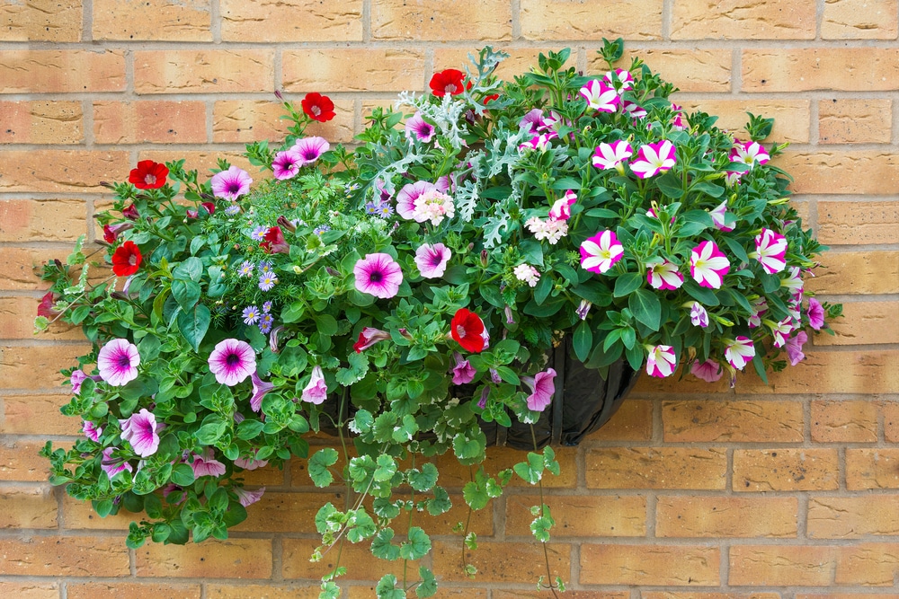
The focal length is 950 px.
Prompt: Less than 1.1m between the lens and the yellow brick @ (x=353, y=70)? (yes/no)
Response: No.

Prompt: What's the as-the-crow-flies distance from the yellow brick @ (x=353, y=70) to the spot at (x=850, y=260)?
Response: Around 0.81m, point to point.

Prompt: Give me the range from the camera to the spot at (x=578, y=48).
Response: The camera is 1.44m from the spot at (x=578, y=48).

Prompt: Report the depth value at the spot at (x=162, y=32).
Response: About 1.45m.

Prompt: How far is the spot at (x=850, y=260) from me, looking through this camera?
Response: The depth is 1.45m.

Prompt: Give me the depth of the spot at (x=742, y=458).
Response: The depth is 1.46m.

